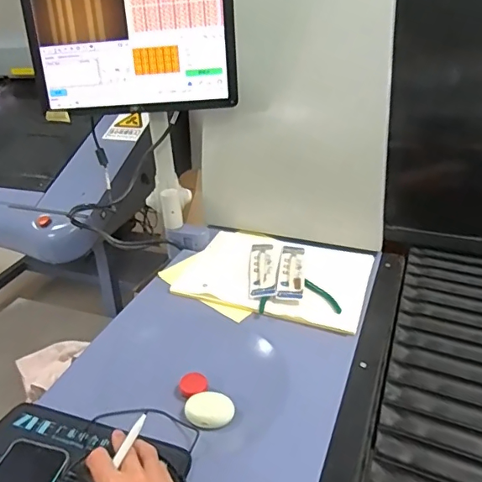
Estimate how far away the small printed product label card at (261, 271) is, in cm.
86.6
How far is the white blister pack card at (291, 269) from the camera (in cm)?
85.1
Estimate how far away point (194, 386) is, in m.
0.65
